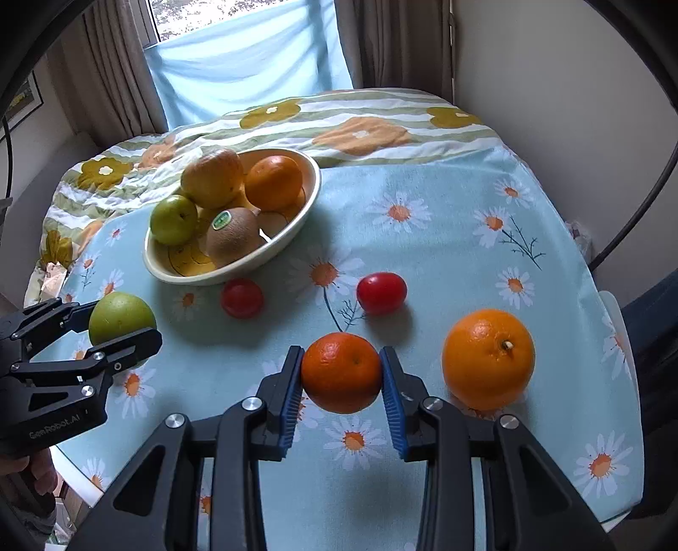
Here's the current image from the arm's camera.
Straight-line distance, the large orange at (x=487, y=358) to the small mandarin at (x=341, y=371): 3.0 in.
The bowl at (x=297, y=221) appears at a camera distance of 7.7 in.
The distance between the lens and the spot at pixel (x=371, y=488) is 4.9 in.
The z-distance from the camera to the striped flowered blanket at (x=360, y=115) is 30.0 in.
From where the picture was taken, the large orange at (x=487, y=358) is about 4.5 in away.
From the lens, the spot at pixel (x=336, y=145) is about 25.3 in away.
